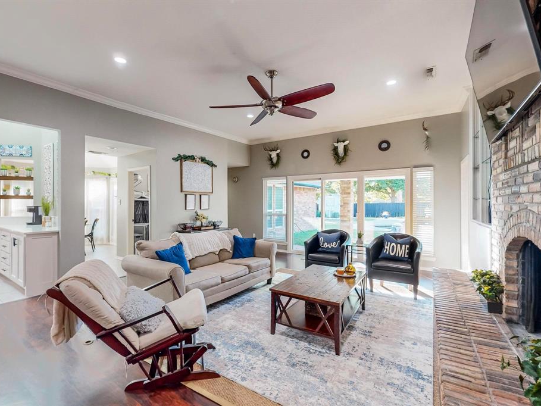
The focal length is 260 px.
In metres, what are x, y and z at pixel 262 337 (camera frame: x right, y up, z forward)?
(-0.07, -1.34, 2.58)

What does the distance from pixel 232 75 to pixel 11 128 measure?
4.91 m

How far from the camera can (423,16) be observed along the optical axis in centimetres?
231

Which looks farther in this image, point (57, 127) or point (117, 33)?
point (57, 127)

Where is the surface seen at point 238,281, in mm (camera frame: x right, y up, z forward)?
(-429, -1092, 3619)

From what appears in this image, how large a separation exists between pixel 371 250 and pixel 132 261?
3274mm

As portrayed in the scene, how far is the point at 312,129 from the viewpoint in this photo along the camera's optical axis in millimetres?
6194

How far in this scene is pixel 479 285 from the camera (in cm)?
223

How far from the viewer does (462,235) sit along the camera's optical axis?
4532 mm

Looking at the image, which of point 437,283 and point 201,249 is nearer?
point 437,283

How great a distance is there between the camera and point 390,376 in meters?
1.98

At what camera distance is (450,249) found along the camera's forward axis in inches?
186

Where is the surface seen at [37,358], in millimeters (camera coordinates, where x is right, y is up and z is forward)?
(-1992, -1332, 2311)

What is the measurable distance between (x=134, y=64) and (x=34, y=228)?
303 centimetres

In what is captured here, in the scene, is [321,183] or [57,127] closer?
[57,127]

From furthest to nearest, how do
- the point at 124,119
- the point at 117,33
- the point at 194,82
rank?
the point at 124,119 → the point at 194,82 → the point at 117,33

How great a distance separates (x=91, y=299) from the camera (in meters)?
1.70

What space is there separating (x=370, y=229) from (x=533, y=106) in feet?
14.0

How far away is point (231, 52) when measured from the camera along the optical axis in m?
2.94

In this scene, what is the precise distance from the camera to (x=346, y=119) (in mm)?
5403

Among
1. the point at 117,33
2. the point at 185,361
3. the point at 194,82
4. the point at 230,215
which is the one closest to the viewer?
the point at 185,361

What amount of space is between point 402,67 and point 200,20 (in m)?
2.44

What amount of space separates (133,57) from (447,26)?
337 centimetres
